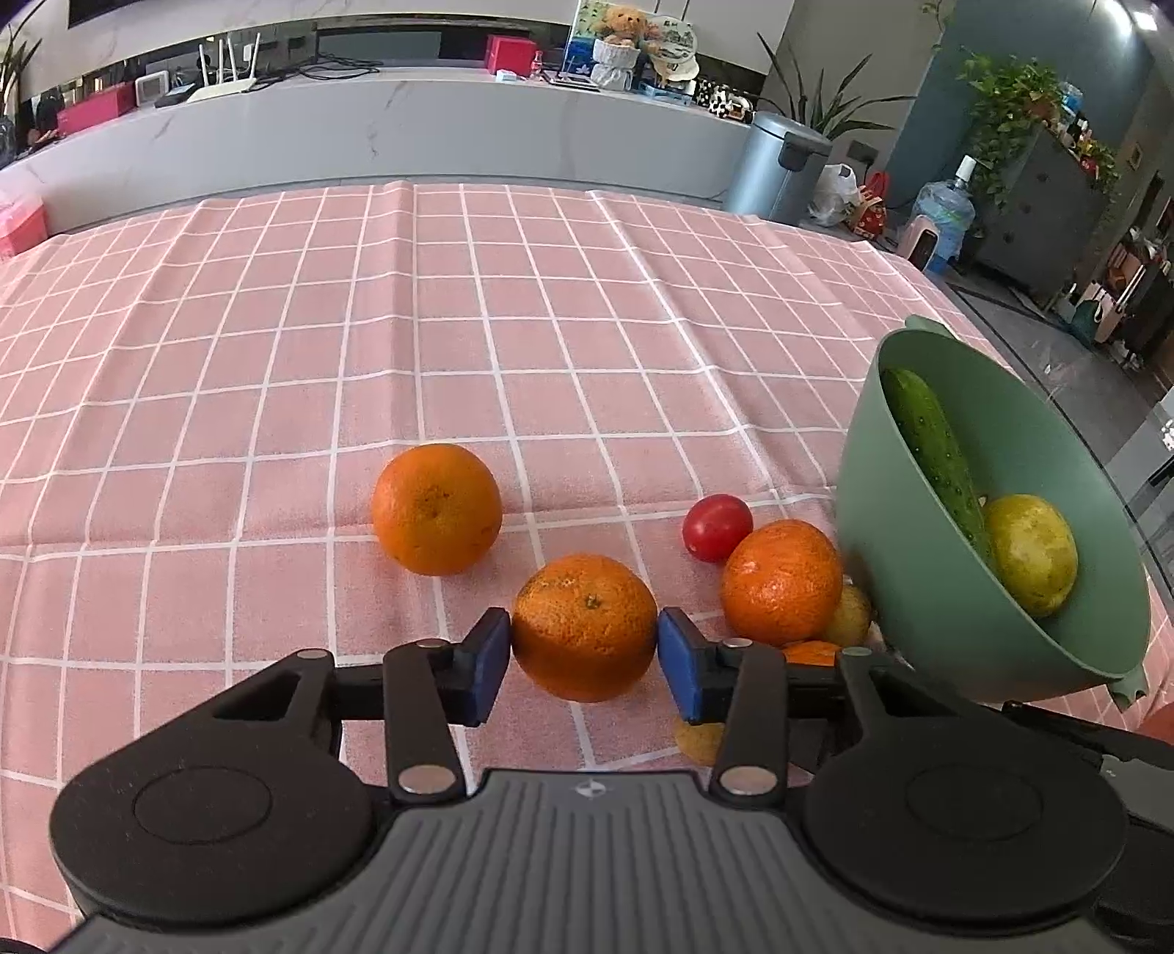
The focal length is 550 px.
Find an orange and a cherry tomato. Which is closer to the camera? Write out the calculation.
Orange: at (584, 637), depth ≈ 13.6 cm
Cherry tomato: at (717, 528), depth ≈ 20.5 cm
Comparison: 13.6 < 20.5
Closer to the camera: orange
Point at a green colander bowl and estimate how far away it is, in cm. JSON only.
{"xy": [954, 632], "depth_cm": 15.6}
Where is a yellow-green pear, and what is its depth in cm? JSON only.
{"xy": [1032, 551], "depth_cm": 19.6}
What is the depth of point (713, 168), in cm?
153.7
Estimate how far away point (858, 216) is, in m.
1.834
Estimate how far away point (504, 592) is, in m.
0.190
